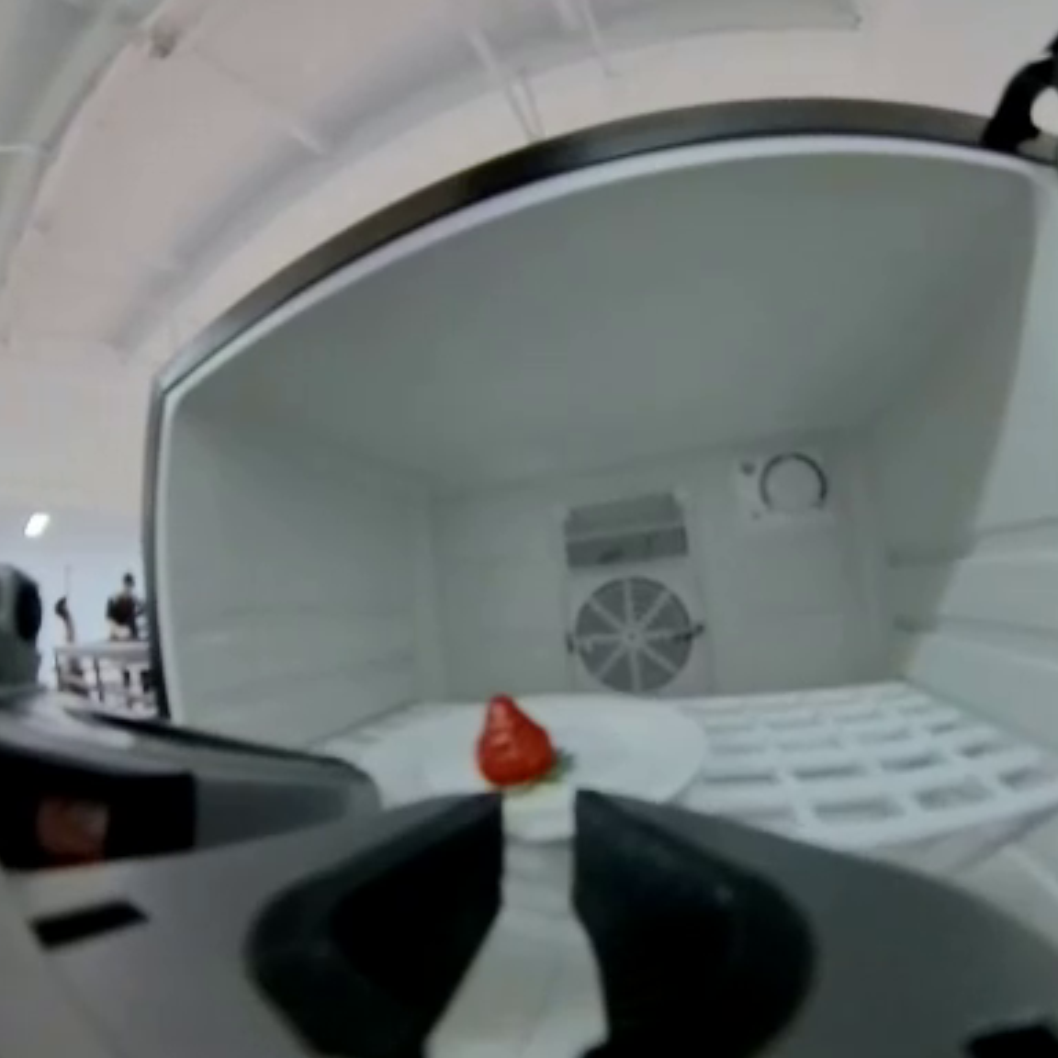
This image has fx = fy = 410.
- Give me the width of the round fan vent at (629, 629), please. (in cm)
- ~8 centimeters
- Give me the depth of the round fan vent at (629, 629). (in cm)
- ~28 centimeters
